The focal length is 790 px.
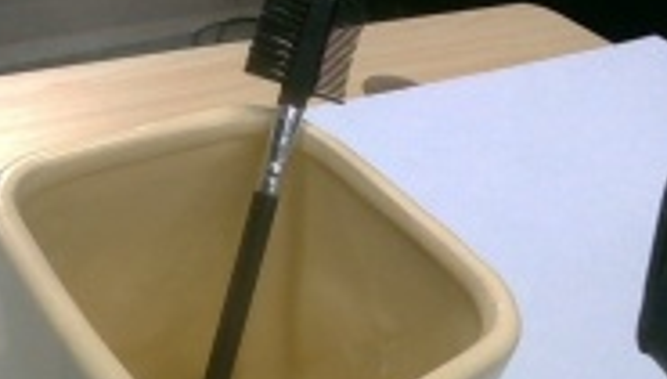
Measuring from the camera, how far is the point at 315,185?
18.0 centimetres

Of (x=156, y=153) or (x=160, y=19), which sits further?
(x=160, y=19)

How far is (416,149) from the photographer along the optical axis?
0.402 meters

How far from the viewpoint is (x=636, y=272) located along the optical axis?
1.212ft

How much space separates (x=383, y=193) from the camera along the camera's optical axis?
16.8 cm

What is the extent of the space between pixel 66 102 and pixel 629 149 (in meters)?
0.308

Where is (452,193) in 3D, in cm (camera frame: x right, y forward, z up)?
(5.3, 37.9, -0.1)

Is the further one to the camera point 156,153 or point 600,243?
point 600,243

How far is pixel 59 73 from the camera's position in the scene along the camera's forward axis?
0.403 m

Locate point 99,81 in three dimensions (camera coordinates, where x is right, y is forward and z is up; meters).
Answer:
(-0.127, 0.410, 0.059)

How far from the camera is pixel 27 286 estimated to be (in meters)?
0.120

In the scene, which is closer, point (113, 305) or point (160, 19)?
point (113, 305)

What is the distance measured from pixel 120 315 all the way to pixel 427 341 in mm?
70

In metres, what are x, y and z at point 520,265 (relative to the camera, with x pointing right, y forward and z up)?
(0.077, 0.350, -0.032)

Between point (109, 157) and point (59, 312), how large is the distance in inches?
1.82

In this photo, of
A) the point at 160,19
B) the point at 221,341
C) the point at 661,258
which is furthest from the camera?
the point at 160,19

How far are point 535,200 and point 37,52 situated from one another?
4.687ft

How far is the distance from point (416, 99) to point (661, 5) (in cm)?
84.8

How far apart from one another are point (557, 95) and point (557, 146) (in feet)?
0.214

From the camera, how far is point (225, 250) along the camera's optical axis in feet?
0.628

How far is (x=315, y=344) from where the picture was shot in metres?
0.197

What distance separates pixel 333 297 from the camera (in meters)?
0.186

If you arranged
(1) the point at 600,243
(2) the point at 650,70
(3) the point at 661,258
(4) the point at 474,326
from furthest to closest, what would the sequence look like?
(2) the point at 650,70 > (1) the point at 600,243 > (4) the point at 474,326 > (3) the point at 661,258
